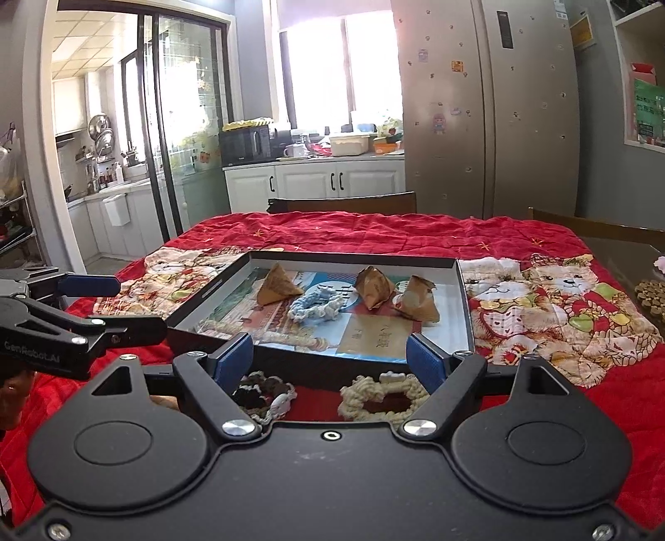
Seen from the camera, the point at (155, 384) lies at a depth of 7.5 centimeters.
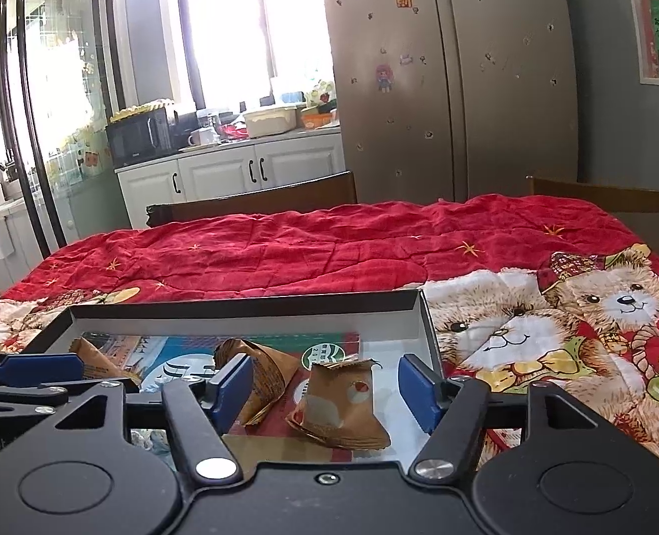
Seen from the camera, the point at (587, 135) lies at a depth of 110.1 centimeters.
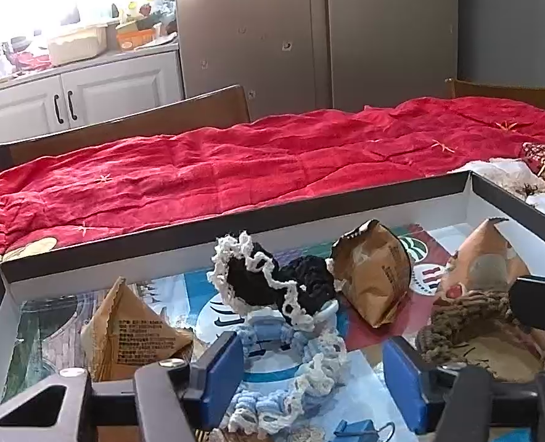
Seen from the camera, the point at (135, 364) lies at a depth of 18.5 centimeters.
